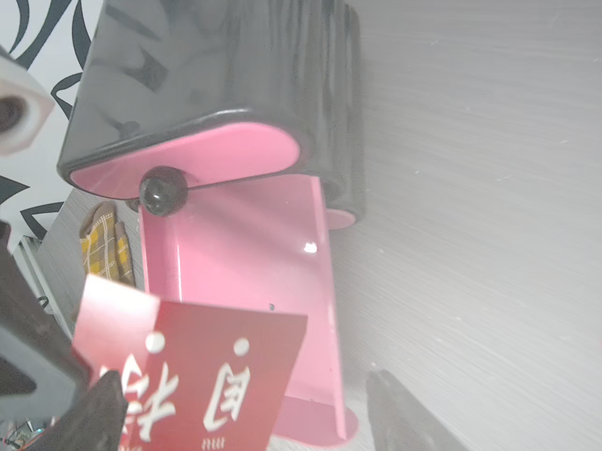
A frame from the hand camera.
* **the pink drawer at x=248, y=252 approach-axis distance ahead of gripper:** 16 cm
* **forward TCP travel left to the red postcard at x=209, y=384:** 2 cm
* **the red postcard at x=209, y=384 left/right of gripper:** left
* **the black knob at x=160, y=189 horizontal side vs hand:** left
